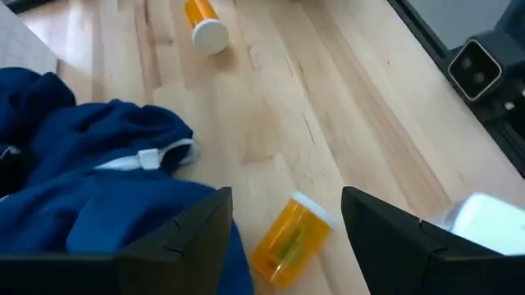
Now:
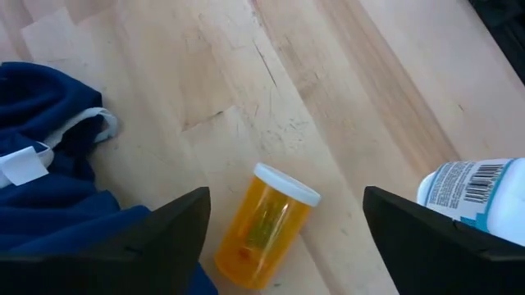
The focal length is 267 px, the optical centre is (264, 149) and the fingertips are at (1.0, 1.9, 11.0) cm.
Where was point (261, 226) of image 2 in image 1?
[286, 241]
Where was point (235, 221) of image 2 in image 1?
[268, 236]
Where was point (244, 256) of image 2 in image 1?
[271, 265]
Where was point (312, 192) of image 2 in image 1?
[332, 219]
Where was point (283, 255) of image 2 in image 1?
[301, 270]
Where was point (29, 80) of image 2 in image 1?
[157, 116]
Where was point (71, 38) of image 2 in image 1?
[181, 97]
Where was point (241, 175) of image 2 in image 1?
[278, 204]
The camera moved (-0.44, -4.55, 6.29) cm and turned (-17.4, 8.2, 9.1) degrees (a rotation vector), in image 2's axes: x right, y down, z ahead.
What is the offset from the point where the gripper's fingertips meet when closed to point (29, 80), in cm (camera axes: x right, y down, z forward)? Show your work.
Match in image 1: (157, 116)
Lens distortion: small
With the camera's turn undone = (157, 116) rotated by (17.4, -8.2, -9.1) degrees = (86, 46)
Disparity in x = 86 - 29 = 57 px
Pixels from centre = 86 - 264 = -178 px
Depth = (focal length · move right - pixels from centre · move ahead) / disparity = (267 · (-0.44) - (-178) · 6.29) / 57 = (-117.48 - (-1119.62)) / 57 = 1002.14 / 57 = 17.6 cm
Right of the camera ≈ -15.8 cm
Down from the camera ≈ -4.6 cm
Offset = (right, down, depth) - fingertips = (-15.8, -4.6, 17.6) - (1.0, 1.9, 11.0) = (-16.8, -6.5, 6.6) cm
Between the fingers? no
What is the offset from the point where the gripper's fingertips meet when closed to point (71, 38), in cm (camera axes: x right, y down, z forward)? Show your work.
Match in image 1: (181, 97)
Lens distortion: small
With the camera's turn undone = (181, 97) rotated by (17.4, -8.2, -9.1) degrees = (109, 19)
Disparity in x = 109 - 71 = 38 px
Pixels from centre = 109 - 264 = -155 px
Depth = (focal length · move right - pixels from centre · move ahead) / disparity = (267 · (-0.44) - (-155) · 6.29) / 38 = (-117.48 - (-974.95)) / 38 = 857.47 / 38 = 22.6 cm
Right of the camera ≈ -16.6 cm
Down from the camera ≈ -9.6 cm
Offset = (right, down, depth) - fingertips = (-16.6, -9.6, 22.6) - (1.0, 1.9, 11.0) = (-17.6, -11.5, 11.6) cm
Between the fingers? no
